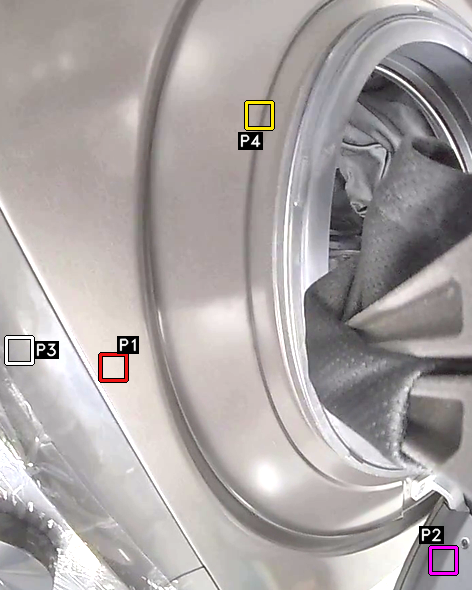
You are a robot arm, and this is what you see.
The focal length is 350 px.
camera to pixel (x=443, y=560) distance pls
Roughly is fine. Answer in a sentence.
The distance from the camera to pixel (x=443, y=560) comes out to 21 cm.
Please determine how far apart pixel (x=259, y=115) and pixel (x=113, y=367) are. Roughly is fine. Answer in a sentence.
Between pixel (x=259, y=115) and pixel (x=113, y=367), the distance is 12 cm.
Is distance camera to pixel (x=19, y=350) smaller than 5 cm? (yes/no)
no
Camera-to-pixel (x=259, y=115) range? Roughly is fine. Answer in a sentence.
Pixel (x=259, y=115) lies at roughly 15 cm from the camera.
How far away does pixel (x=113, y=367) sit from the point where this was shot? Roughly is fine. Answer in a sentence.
The distance from the camera to pixel (x=113, y=367) comes out to 12 cm.
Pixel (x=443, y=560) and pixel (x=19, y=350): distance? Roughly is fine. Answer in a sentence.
Measured point to point, pixel (x=443, y=560) and pixel (x=19, y=350) are 33 cm apart.
